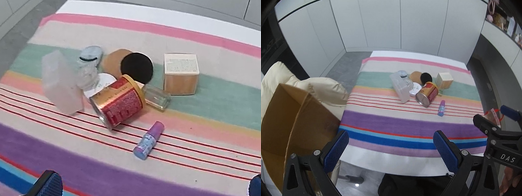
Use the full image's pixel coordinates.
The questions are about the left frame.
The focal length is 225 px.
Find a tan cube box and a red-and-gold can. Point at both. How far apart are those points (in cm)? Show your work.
Tan cube box: pixel (180, 73), depth: about 31.8 cm
Red-and-gold can: pixel (119, 106), depth: about 29.4 cm
Difference in the image plane: about 9.7 cm
Depth difference = 31.8 - 29.4 = 2.4 cm
Straight-line distance = sqrt(difference in the image plane^2 + depth difference^2) = sqrt(9.7^2 + 2.4^2) = 10.0 cm
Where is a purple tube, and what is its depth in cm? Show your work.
Location: (148, 140)
Edge pixels: (137, 157), (162, 123)
Size in the image = sqrt((162 - 137)^2 + (157 - 123)^2) = 42 px
Physical size: about 5.9 cm
Depth = focal length * physical size / size in the image = 225 * 5.9 / 42 = 31.6 cm
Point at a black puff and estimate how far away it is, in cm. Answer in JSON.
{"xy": [137, 67], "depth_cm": 36.0}
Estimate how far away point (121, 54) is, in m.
0.384
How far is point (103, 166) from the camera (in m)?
0.297
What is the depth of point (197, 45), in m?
0.421
